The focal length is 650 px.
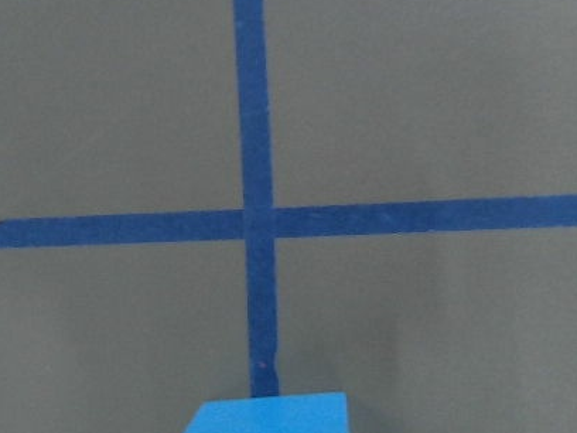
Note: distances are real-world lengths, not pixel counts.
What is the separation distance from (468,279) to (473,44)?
0.247ft

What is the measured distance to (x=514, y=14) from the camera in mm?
207

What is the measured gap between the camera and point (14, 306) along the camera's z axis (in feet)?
0.74

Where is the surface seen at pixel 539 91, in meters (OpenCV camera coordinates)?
(0.079, -0.040, 0.208)

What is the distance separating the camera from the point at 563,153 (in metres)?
0.21

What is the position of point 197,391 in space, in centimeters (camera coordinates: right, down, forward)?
(-3.1, 6.0, 22.3)

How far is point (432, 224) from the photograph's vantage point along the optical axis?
213 mm

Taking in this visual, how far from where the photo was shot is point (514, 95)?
20.9cm

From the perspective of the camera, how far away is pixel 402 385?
0.22m

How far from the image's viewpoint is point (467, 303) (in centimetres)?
21.3

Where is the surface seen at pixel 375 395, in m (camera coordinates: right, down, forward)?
(0.029, 0.059, 0.218)

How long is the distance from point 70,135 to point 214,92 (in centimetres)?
5.2

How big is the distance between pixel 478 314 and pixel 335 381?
0.168 feet

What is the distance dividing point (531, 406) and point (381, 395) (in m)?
0.05

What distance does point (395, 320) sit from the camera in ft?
0.71

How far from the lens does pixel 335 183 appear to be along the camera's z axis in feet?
0.70

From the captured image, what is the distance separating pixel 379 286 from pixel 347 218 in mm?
25

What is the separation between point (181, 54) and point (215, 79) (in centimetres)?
1.4
